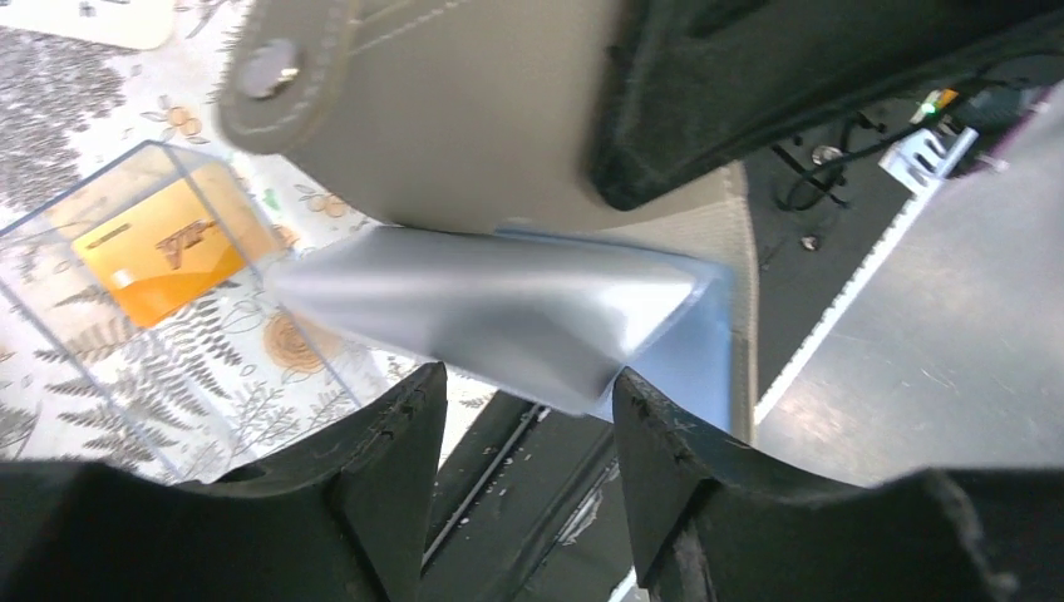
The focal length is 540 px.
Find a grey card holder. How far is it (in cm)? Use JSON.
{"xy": [427, 99], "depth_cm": 10.8}
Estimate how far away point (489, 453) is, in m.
0.35
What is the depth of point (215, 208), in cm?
28.7
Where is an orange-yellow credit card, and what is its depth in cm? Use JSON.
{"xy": [161, 253], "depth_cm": 28.6}
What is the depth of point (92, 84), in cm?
27.6
